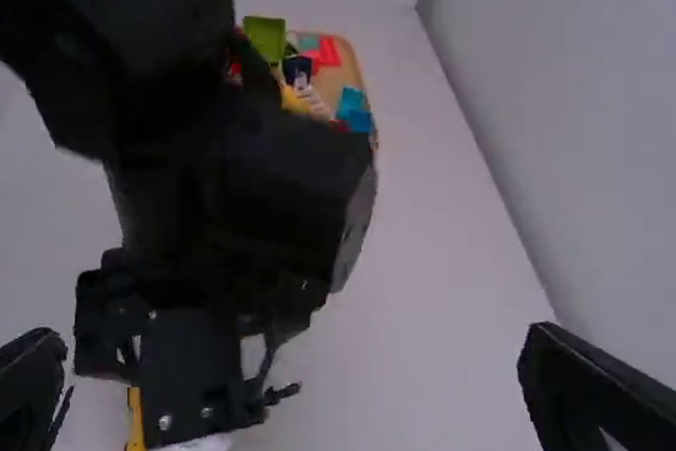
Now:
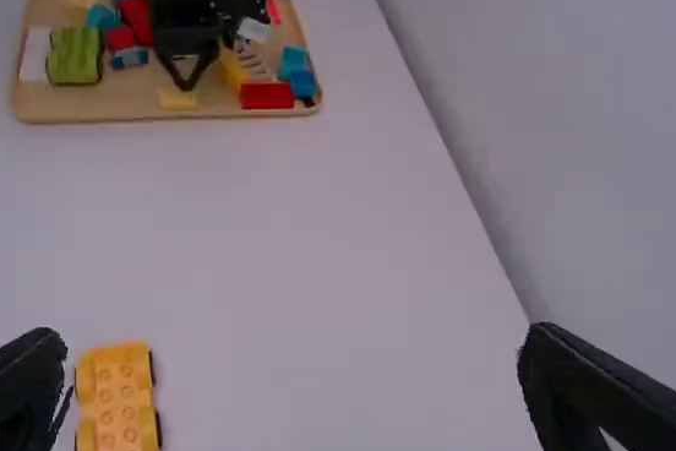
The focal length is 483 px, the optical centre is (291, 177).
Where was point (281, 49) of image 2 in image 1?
[339, 90]
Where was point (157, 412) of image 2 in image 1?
hidden
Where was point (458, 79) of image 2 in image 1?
[516, 128]
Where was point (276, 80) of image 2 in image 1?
[334, 118]
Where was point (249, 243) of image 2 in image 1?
hidden
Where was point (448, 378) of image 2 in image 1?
[497, 434]
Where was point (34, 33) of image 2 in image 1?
hidden
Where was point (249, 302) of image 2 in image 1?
hidden
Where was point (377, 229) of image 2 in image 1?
[428, 273]
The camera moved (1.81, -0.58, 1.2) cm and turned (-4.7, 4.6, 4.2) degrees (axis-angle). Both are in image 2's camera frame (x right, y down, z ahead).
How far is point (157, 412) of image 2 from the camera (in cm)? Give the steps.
Match in image 1: hidden, so can't triangulate
Depth ≈ 38.0 cm
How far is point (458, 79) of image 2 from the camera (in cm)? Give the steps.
Match in image 1: (516, 128)
Lens distortion: small
Corrected for the turn = (516, 128) rotated by (4.7, -4.6, -4.2) degrees = (467, 75)
Shift in x = 467 - 458 = 9 px, too small to triangulate
Depth ≈ 64.2 cm
